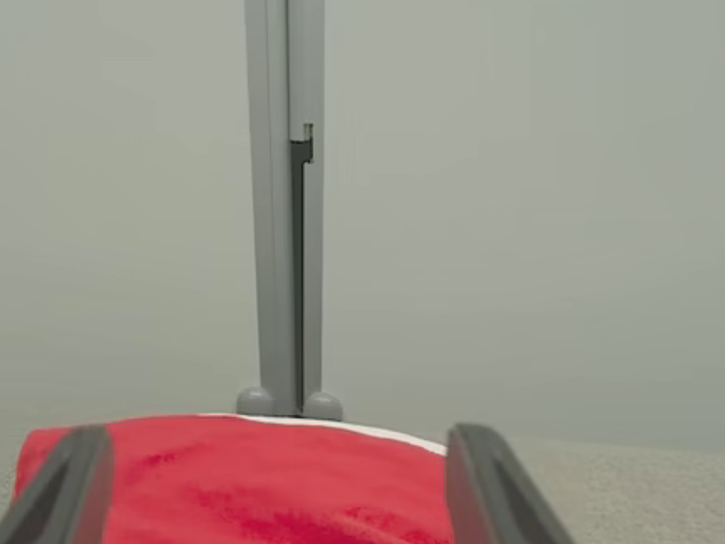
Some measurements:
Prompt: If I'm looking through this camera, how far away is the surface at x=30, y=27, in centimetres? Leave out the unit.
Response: 77.0

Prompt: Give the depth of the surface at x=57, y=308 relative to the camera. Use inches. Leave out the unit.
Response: 33.4

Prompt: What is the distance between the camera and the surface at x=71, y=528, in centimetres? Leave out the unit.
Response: 8.3

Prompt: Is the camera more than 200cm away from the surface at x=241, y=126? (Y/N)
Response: N

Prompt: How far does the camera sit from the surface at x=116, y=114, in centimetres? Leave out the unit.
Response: 78.7

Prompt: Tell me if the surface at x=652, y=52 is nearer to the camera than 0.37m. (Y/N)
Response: N

